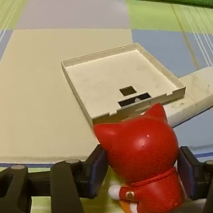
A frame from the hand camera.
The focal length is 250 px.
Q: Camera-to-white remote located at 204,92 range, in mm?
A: 220 millimetres
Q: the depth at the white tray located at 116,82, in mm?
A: 230 millimetres
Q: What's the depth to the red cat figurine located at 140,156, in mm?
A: 131 millimetres
